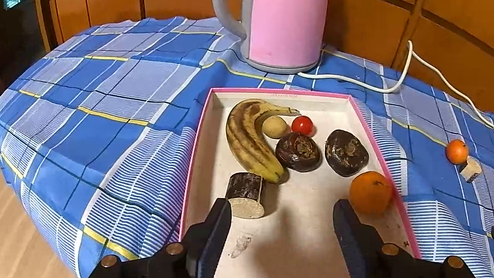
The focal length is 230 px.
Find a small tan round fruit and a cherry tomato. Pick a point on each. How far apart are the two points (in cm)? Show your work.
Small tan round fruit: pixel (274, 126), depth ≈ 25.2 cm
Cherry tomato: pixel (302, 126), depth ≈ 25.6 cm
Gap in the image plane ≈ 3.0 cm
Depth gap = 25.6 - 25.2 = 0.4 cm
Distance = √(gap in the image plane² + depth gap²) = √(3.0² + 0.4²) = 3.0 cm
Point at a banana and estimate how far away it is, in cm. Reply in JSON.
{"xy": [247, 139], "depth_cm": 22.3}
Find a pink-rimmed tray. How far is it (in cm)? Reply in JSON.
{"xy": [200, 143], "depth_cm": 21.9}
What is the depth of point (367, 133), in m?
0.254
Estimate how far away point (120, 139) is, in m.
0.236
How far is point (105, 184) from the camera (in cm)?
18.7
